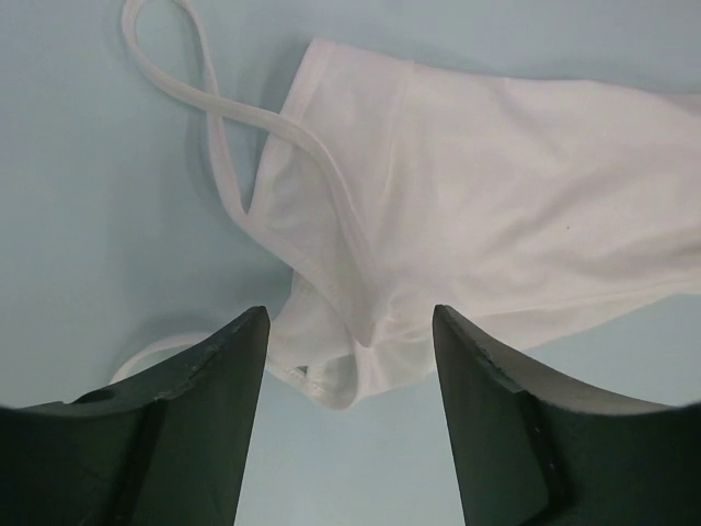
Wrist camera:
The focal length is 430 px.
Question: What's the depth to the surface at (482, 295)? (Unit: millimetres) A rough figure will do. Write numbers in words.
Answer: Two hundred eight millimetres

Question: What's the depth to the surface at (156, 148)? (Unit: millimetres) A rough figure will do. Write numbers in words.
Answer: One hundred seventy-three millimetres

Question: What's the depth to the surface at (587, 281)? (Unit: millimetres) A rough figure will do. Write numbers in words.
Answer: Two hundred twenty-three millimetres

